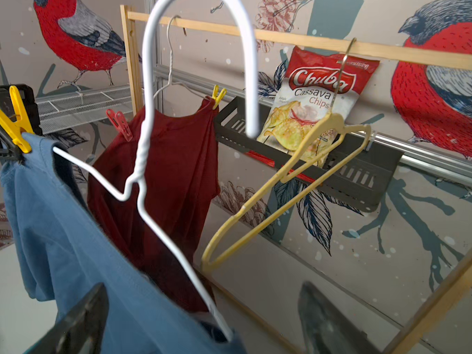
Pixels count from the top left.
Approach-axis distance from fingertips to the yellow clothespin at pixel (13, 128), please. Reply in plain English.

The gripper's remaining advance to be level with the yellow clothespin at pixel (13, 128) is 140 mm.

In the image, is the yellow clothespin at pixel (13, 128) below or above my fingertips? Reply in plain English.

The yellow clothespin at pixel (13, 128) appears above the fingertips in the image.

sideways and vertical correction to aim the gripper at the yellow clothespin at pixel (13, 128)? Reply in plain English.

Relative to where the gripper currently aims, the yellow clothespin at pixel (13, 128) lies 174 mm left and 16 mm up.

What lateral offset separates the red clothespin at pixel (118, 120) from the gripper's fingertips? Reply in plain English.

The TCP must translate sideways to align with the red clothespin at pixel (118, 120), by 127 mm left.

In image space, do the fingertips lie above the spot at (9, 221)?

No.

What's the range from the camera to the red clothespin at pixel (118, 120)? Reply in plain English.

The estimated depth of the red clothespin at pixel (118, 120) from the camera is 350 mm.

